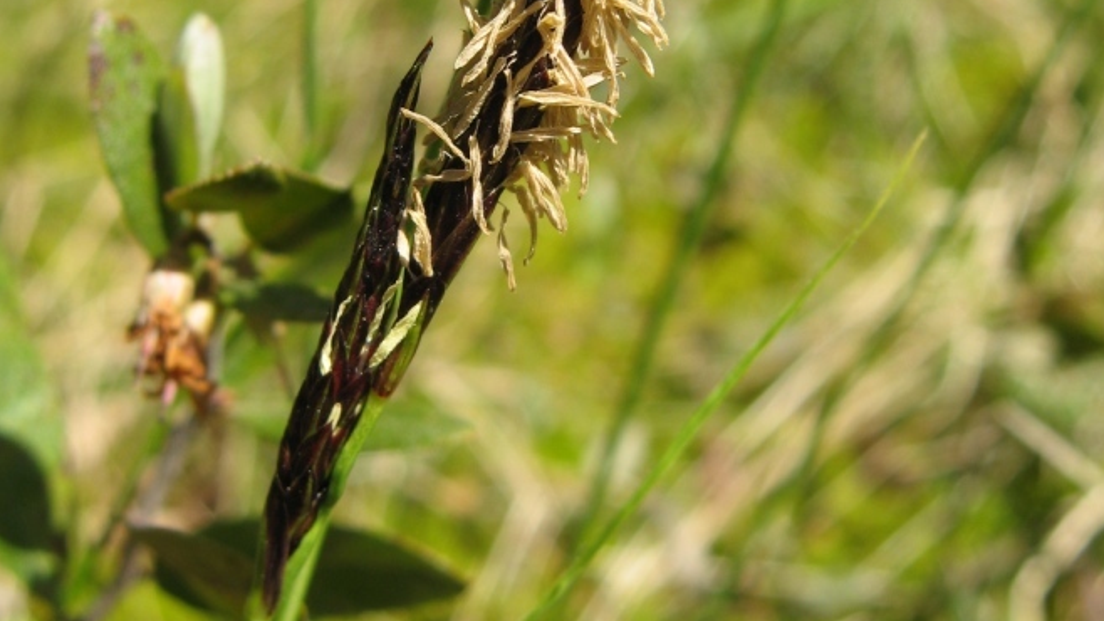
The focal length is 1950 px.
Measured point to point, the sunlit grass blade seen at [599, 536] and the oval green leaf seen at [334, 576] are 2.0 cm apart.
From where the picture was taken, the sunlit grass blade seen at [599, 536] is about 8.5 cm away.
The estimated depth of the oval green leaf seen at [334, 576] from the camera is 9.9 cm.
